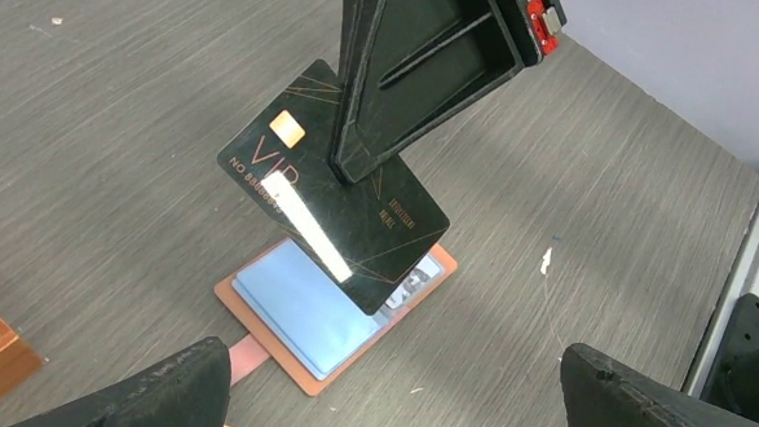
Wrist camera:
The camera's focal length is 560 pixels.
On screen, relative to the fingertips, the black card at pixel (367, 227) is higher.
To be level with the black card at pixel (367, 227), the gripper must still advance 73 mm.
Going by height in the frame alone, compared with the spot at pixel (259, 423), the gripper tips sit higher.
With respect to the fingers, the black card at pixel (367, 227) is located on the left.
